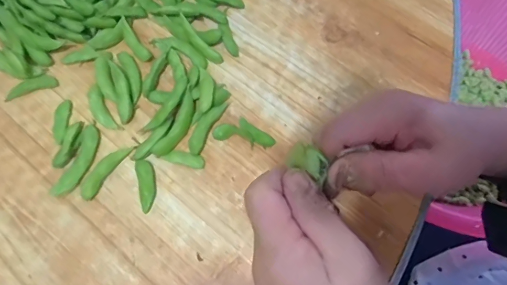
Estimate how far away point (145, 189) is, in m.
0.292
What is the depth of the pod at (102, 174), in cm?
30.0
